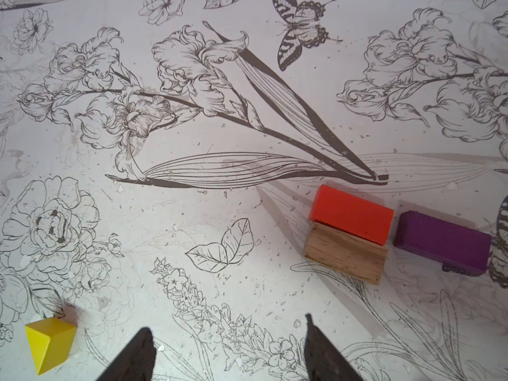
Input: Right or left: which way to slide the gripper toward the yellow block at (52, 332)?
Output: left
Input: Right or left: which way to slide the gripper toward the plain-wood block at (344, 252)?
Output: right
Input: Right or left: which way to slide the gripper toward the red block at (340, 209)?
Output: right
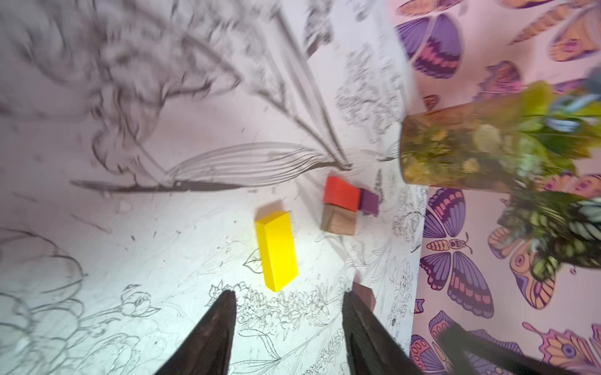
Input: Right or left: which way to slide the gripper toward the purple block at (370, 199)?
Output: right
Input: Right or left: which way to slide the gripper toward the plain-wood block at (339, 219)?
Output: right
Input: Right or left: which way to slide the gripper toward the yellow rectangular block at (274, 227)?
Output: left
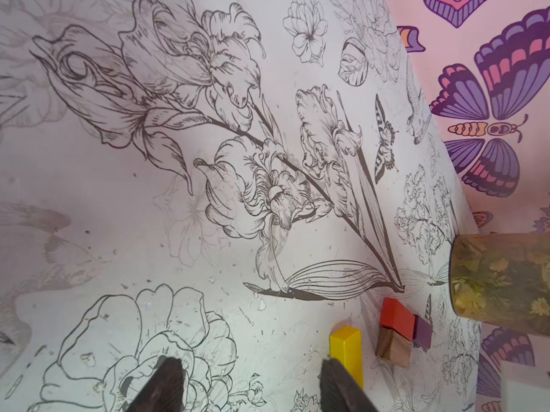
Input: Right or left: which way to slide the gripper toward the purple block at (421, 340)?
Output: right
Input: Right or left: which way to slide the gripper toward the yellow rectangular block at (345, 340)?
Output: right
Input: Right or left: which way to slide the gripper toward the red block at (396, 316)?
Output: right
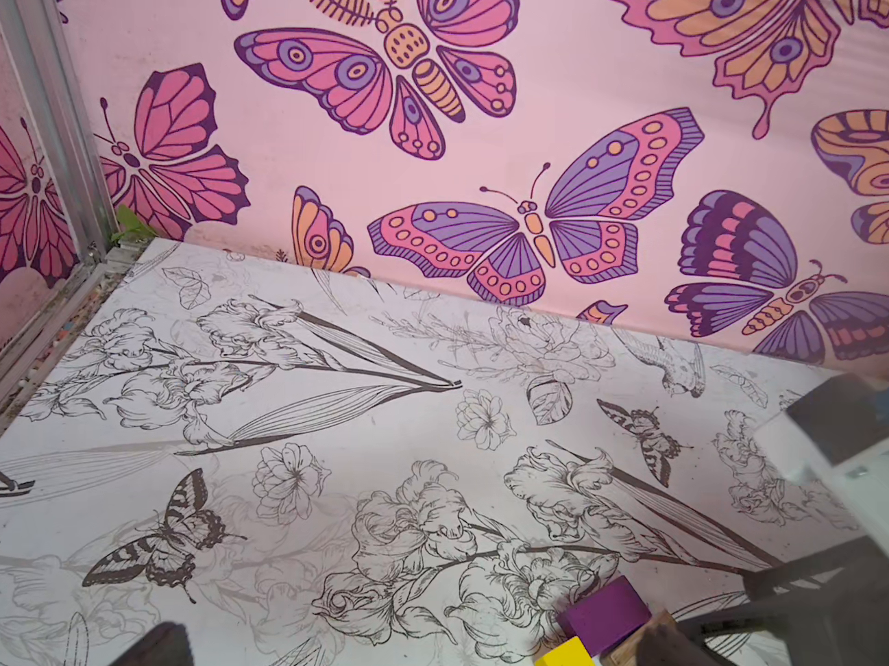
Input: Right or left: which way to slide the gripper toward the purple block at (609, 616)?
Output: right
